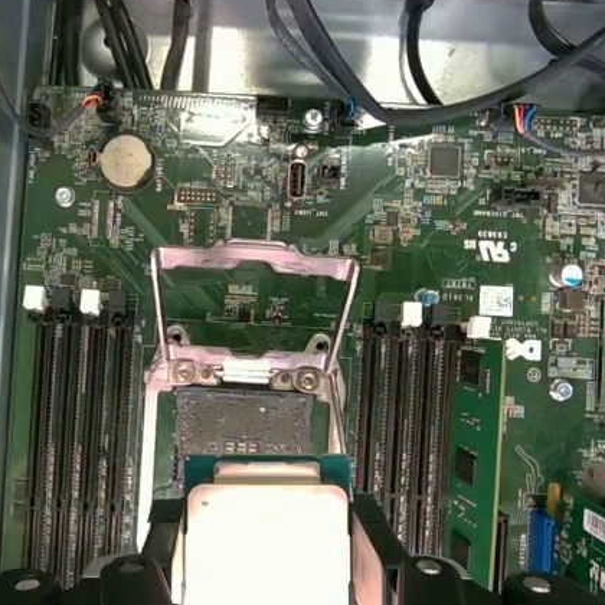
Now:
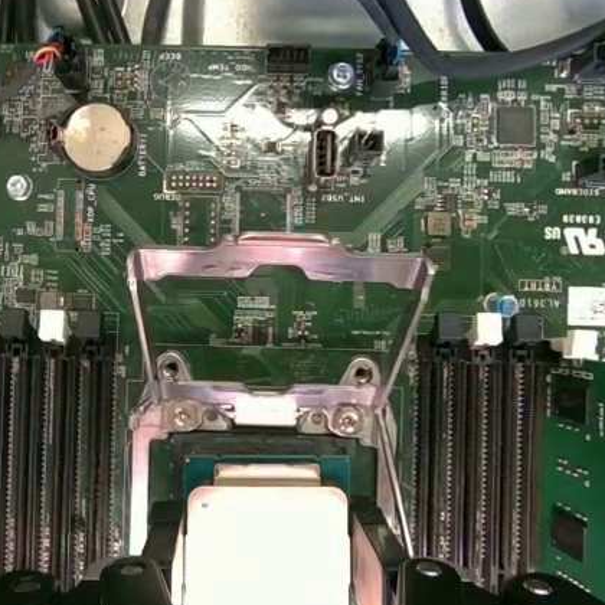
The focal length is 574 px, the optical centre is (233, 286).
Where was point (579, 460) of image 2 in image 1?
[474, 412]
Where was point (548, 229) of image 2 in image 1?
[466, 241]
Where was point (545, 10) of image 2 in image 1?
[475, 71]
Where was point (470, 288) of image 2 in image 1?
[405, 284]
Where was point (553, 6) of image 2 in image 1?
[482, 67]
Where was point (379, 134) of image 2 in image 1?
[338, 166]
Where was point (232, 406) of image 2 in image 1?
[221, 367]
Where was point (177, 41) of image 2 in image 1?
[189, 84]
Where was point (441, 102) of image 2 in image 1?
[388, 142]
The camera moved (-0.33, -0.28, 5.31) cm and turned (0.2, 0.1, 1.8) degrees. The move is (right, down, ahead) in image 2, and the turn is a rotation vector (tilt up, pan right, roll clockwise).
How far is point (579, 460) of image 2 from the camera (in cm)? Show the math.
Same point in image 1: (474, 412)
Lens distortion: small
Corrected for the turn = (474, 412) rotated by (-0.2, -0.1, -1.8) degrees = (477, 406)
Disparity in x = 477 - 579 = -102 px
Pixels from centre = 477 - 233 = 244 px
Depth = (focal length · move right - pixels from centre · move ahead) / disparity = (574 · (-0.33) - 244 · 5.31) / (-102) = (-189.42 - 1295.64) / (-102) = -1485.06 / (-102) = 14.6 cm
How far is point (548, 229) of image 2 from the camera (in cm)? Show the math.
Same point in image 1: (466, 241)
Lens distortion: small
Corrected for the turn = (466, 241) rotated by (-0.2, -0.1, -1.8) degrees = (463, 236)
Disparity in x = 463 - 548 = -85 px
Pixels from centre = 463 - 233 = 230 px
Depth = (focal length · move right - pixels from centre · move ahead) / disparity = (574 · (-0.33) - 230 · 5.31) / (-85) = (-189.42 - 1221.3) / (-85) = -1410.72 / (-85) = 16.6 cm
